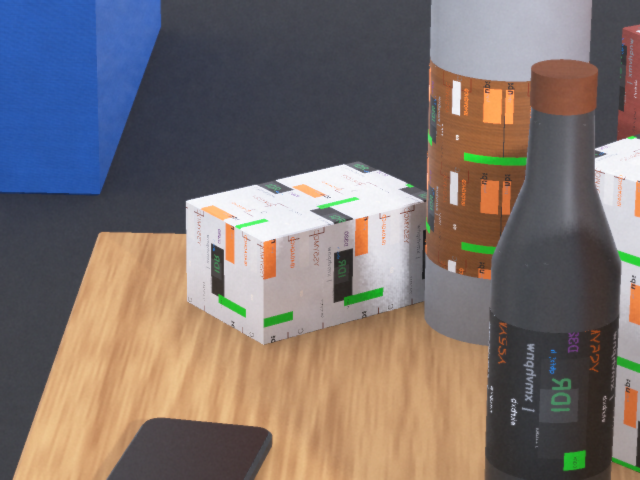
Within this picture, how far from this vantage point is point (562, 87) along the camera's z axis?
1.182 m

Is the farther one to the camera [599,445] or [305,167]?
[305,167]

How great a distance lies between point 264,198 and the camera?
1525mm

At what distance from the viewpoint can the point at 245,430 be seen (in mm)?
1360

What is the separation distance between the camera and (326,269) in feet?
4.905

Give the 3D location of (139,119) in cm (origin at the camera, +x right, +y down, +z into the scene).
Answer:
(-29.0, -19.3, 426.9)

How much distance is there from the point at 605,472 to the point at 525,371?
0.070 m

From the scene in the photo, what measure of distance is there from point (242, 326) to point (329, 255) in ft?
0.208

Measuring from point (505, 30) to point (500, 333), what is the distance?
0.252m

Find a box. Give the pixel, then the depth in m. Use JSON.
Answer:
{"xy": [307, 251], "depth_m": 1.483}

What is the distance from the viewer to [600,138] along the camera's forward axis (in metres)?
4.196

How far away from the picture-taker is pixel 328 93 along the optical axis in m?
4.405

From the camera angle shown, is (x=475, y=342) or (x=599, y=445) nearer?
(x=599, y=445)

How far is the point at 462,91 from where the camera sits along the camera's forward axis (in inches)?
56.79

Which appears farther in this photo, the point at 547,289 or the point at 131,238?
the point at 131,238

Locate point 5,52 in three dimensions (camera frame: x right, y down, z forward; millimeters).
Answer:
(-456, -272, 3855)

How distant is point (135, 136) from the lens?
4189 mm

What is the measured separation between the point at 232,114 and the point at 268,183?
2.755 m
